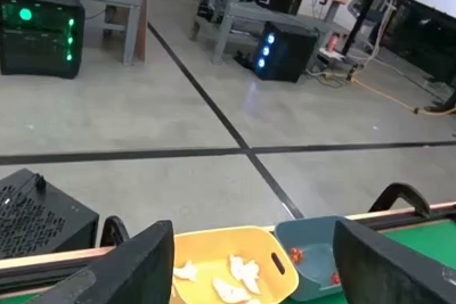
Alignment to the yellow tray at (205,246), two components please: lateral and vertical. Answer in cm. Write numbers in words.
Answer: Three centimetres to the left and nineteen centimetres down.
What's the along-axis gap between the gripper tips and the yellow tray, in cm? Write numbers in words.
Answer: Thirty-two centimetres.
